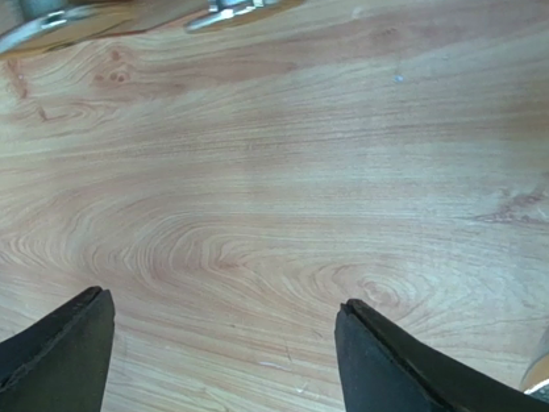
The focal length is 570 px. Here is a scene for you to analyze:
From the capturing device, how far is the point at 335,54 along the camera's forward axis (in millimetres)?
217

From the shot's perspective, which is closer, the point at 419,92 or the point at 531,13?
the point at 531,13

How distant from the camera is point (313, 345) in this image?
0.870 ft

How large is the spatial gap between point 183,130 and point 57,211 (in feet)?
0.428

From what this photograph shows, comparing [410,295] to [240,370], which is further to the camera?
[240,370]

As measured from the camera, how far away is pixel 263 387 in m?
0.293

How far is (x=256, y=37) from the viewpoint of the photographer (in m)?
0.234

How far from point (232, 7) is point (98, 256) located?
20.7cm

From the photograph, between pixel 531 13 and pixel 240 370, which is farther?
pixel 240 370

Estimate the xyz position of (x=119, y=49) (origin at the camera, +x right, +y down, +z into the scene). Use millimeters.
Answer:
(-77, -77, 279)

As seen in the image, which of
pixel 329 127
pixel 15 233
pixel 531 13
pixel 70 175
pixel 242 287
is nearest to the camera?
pixel 531 13

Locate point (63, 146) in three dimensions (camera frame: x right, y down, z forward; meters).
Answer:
(-0.125, -0.035, 0.328)

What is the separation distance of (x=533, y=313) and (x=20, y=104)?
298mm

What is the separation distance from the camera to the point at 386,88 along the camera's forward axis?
0.691 ft

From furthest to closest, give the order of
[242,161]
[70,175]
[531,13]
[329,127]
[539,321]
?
[70,175], [242,161], [329,127], [539,321], [531,13]

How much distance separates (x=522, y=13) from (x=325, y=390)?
178 mm

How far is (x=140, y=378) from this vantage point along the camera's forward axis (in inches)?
14.00

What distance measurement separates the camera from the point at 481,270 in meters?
0.210

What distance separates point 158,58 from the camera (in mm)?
266

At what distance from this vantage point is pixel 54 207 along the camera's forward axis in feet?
1.153

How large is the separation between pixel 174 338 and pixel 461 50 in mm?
217

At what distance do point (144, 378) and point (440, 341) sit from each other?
203 mm

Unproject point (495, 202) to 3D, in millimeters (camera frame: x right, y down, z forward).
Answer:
(75, -1, 201)
